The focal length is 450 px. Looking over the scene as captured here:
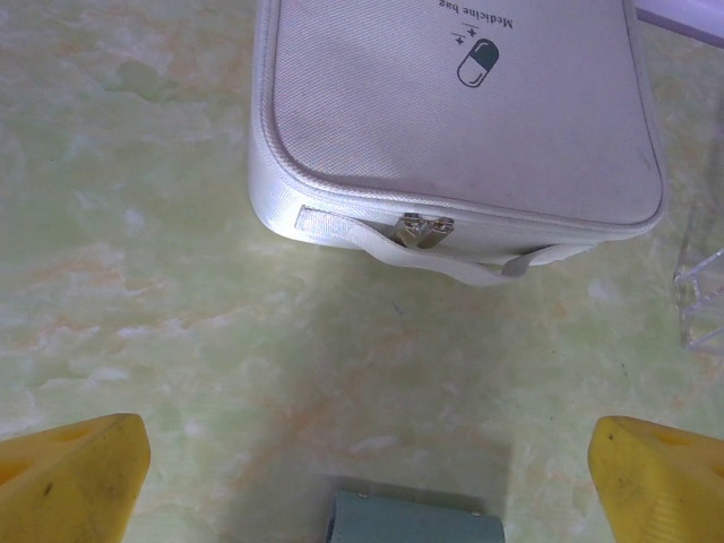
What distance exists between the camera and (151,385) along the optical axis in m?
0.25

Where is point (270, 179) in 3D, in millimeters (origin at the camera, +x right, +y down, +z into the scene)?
(-47, -47, 228)

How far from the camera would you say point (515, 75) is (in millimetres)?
269

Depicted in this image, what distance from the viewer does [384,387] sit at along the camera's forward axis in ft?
0.94

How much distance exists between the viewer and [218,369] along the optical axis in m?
0.26

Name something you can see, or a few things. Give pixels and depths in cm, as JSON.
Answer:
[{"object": "bag", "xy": [453, 123], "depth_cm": 24.6}, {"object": "tray", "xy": [704, 294], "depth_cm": 38.6}, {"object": "strap", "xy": [453, 261], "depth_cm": 25.6}]

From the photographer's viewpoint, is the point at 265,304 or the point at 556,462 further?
the point at 556,462

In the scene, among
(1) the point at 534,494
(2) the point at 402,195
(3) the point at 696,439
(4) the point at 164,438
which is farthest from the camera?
(1) the point at 534,494

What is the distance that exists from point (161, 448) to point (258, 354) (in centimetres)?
7.3

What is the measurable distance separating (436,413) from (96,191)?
0.26 m

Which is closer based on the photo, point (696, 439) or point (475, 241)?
point (696, 439)

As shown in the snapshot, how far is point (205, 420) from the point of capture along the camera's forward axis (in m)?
0.26

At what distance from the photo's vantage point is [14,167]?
26.1 cm

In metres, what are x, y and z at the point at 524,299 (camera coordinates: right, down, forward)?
(0.122, 0.021, 0.335)

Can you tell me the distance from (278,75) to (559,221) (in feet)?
0.55

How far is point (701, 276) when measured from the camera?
391 millimetres

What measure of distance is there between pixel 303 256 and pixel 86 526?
22.7 centimetres

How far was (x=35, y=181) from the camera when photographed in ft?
0.86
